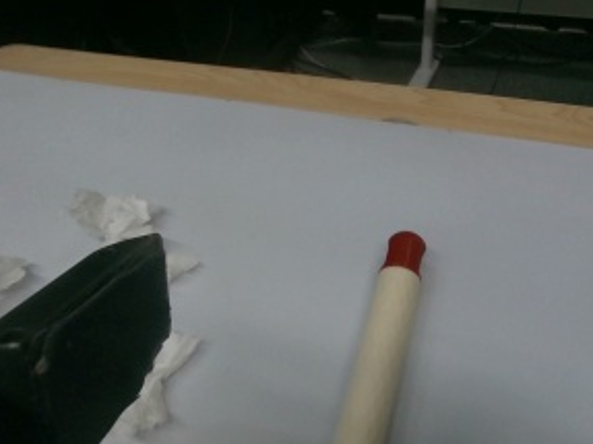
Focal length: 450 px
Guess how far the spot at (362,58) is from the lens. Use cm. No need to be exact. 184 cm.
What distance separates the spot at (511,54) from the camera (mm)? 1733 mm.
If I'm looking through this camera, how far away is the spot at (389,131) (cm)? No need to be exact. 36 cm.
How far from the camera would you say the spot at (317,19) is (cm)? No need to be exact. 203 cm.
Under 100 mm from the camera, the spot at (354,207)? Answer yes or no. No.
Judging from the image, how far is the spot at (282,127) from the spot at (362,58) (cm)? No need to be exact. 161 cm.
